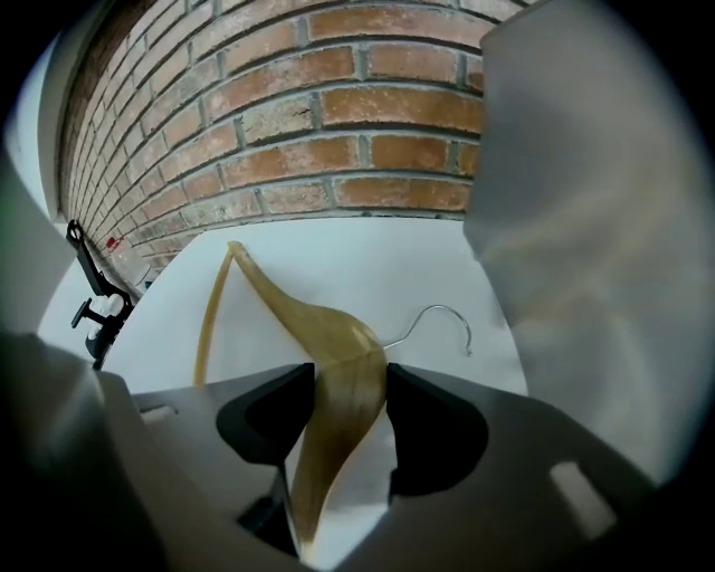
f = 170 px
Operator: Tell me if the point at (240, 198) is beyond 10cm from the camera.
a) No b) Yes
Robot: b
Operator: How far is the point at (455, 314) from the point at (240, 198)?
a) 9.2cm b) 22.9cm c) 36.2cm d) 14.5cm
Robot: c
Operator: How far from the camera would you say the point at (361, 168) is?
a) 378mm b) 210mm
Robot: b
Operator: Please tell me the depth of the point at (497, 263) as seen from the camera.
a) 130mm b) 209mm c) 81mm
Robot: a
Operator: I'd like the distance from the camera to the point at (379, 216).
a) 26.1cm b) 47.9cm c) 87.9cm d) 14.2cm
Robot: a
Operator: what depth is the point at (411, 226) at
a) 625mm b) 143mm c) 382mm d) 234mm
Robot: d
